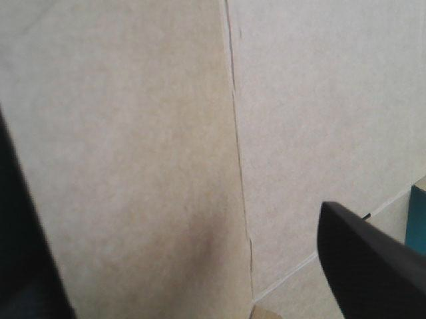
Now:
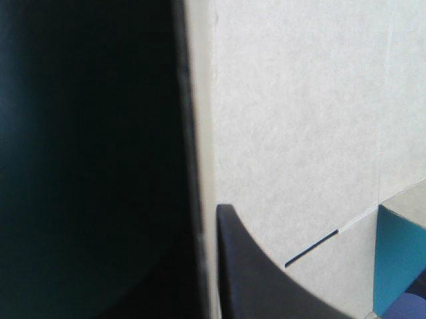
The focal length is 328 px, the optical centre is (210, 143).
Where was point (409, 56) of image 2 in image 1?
out of view
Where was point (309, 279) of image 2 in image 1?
hidden
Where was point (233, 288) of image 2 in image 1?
on the gripper
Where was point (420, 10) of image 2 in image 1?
out of view
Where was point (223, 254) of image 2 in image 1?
on the gripper
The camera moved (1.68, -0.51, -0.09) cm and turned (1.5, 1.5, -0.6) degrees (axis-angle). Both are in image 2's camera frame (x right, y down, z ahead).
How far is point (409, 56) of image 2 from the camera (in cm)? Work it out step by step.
Match in image 1: out of view, so can't triangulate
Estimated depth ~ 28.4 cm
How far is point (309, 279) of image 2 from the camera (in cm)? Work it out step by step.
Match in image 1: hidden, so can't triangulate
Estimated depth ~ 24.5 cm
